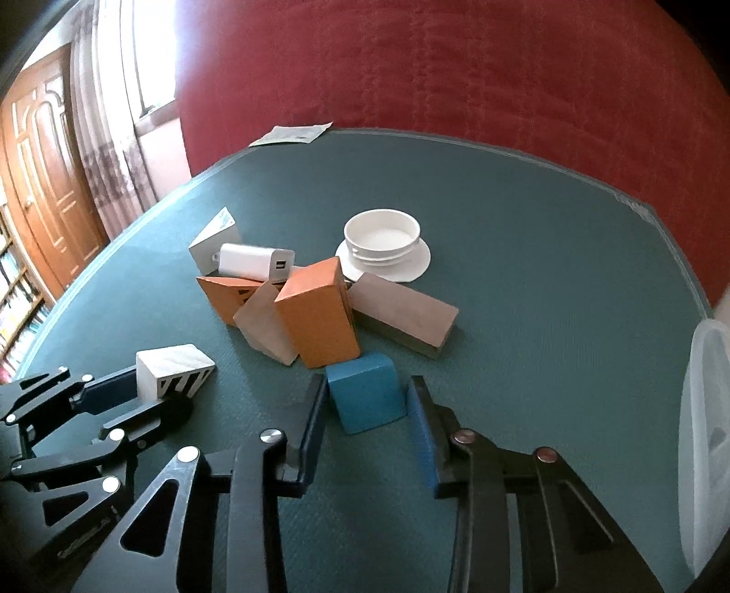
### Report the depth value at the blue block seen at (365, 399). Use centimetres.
12.1 cm from the camera.

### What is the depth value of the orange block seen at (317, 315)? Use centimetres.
Depth: 12.9 cm.

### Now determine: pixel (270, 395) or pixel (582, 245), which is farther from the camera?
Pixel (582, 245), I'd say.

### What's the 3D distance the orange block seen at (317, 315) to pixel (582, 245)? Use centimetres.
Straight line: 24.8 cm.

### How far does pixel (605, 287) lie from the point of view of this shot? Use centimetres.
Its depth is about 16.8 cm.

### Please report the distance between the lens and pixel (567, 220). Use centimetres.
Roughly 22.9 cm.

